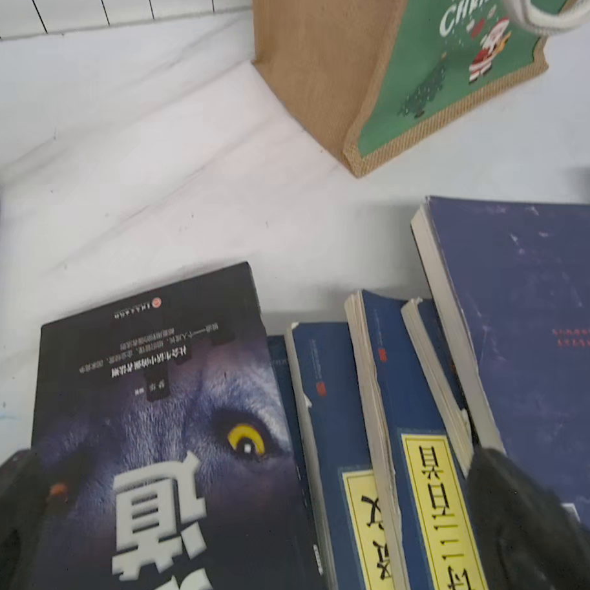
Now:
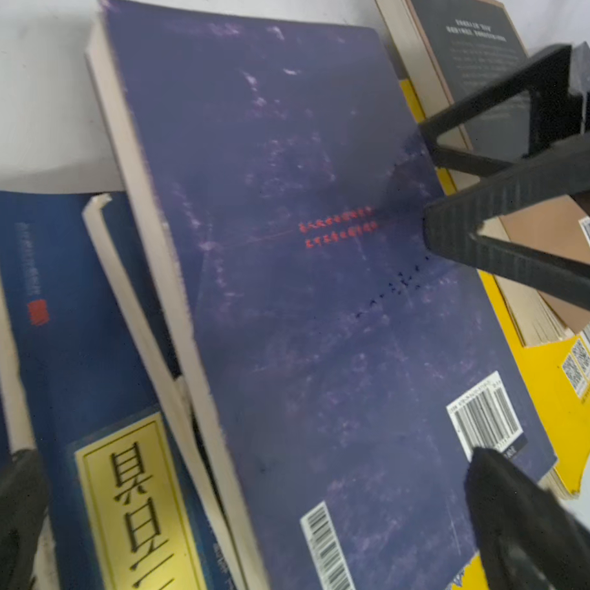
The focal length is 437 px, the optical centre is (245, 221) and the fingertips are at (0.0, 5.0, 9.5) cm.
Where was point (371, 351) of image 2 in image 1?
out of view
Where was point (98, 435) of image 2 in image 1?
[413, 431]
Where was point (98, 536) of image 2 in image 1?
[414, 489]
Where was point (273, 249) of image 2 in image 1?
[531, 340]
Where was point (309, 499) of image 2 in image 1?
[560, 496]
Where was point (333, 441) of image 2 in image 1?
[581, 472]
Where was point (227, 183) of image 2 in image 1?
[499, 297]
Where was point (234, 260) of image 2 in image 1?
[503, 340]
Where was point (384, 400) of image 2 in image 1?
out of view
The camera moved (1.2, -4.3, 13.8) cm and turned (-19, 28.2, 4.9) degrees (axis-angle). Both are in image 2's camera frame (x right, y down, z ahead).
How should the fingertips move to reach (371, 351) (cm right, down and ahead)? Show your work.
In image 1: out of view, so can't triangulate
Estimated depth ~ 15.8 cm
Right of the camera ~ 4.6 cm
Down from the camera ~ 4.4 cm
From the fingertips = (right, down, depth) - fingertips = (4.6, 4.4, 15.8) - (0.0, 5.0, 9.5) = (4.6, -0.6, 6.3) cm
Would closing now pinch that exact spot? no
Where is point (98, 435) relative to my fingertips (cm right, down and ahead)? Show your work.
In image 1: (413, 431)
Lens distortion: small
With the camera's turn undone = (413, 431) rotated by (19, -28.2, -4.9) degrees = (193, 259)
Parallax in y = 259 - 435 = -176 px
Pixels from centre = 259 - 221 = 38 px
Depth = (focal length * move down - pixels from centre * move ahead) / parallax = (437 * (-4.3) - 38 * 13.8) / (-176) = (-1879.1 - 524.4) / (-176) = -2403.5 / (-176) = 13.7 cm
Right of the camera ~ -4.6 cm
Down from the camera ~ 6.2 cm
From the fingertips = (right, down, depth) - fingertips = (-4.6, 6.2, 13.7) - (0.0, 5.0, 9.5) = (-4.6, 1.2, 4.2) cm
Would closing now pinch that exact spot? no
